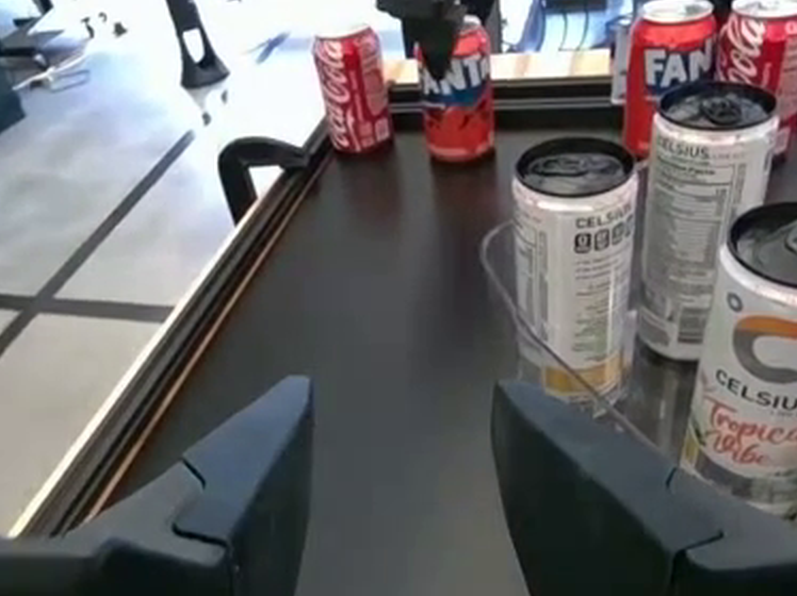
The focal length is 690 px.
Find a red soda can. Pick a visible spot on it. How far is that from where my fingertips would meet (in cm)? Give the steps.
Where the fingertips would meet: at (408, 413), depth ≈ 11.0 cm
Red soda can: at (348, 58), depth ≈ 65.2 cm
Ahead = object depth - fingertip depth = 65.2 - 11.0 = 54.2 cm
Right of the fingertips ≈ -0.6 cm
Down from the fingertips ≈ -24.1 cm
Total distance = sqrt(ahead^2 + right^2 + down^2) = sqrt(54.2^2 + (-0.6)^2 + (-24.1)^2) = 59.3 cm
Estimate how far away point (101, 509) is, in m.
0.423
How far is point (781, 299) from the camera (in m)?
0.244
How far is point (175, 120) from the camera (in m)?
3.326
